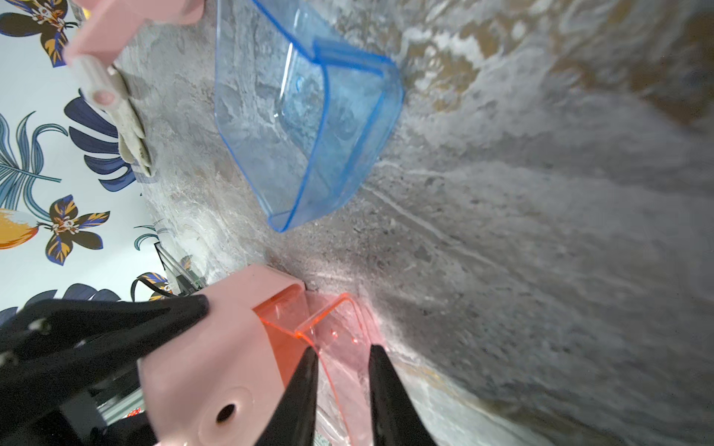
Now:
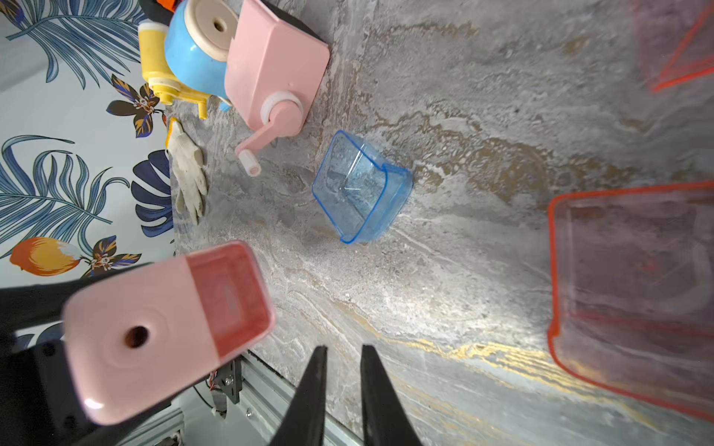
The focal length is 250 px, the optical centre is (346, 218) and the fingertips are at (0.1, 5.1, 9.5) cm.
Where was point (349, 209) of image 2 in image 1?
[297, 153]
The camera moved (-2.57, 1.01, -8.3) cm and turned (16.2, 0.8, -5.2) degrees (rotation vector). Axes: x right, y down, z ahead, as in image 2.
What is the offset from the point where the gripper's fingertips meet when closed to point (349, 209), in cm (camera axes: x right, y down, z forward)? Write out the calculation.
Match in image 1: (297, 153)
Lens distortion: small
Without the rotation = (297, 153) rotated by (-16.2, -0.8, 5.2) degrees = (298, 221)
Shift in x = 298 - 349 = -51 px
Pixels from centre = 298 - 346 = -48 px
Depth = (focal length * move right - pixels from centre * move ahead) / shift = (250 * (-2.57) - (-48) * (-8.3)) / (-51) = (-642.5 - 398.4) / (-51) = -1040.9 / (-51) = 20.4 cm
Right of the camera = (x - centre x) * depth / focal length = (349 - 346) * 20.4 / 250 = 0.2 cm
Down from the camera = (y - centre y) * depth / focal length = (209 - 218) * 20.4 / 250 = -0.7 cm
From the fingertips = (right, down, depth) - fingertips = (0.2, -0.7, 20.4) - (0.1, 5.1, 9.5) = (0.1, -5.8, 10.9) cm
Between the fingers? no
